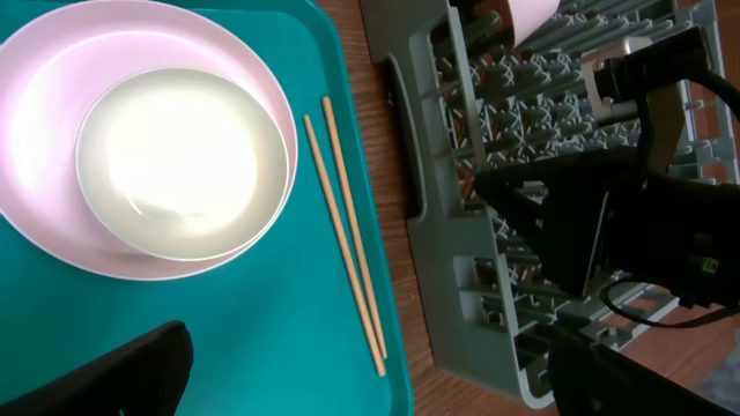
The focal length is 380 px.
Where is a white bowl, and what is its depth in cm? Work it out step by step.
Pixel: (183, 154)
Opposite edges: (182, 68), (182, 259)
Size in pixels = 259 - 68 = 191 px
Physical size ~ 12.4 cm
Distance from the camera = focal length * physical size / size in pixels = 380 * 12.4 / 191 = 24.7 cm
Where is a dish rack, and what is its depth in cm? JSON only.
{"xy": [494, 108], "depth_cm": 41.6}
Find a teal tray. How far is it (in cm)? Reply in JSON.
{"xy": [266, 310], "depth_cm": 29.4}
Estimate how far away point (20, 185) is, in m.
0.218
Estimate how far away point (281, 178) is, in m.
0.269
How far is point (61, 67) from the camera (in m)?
0.231
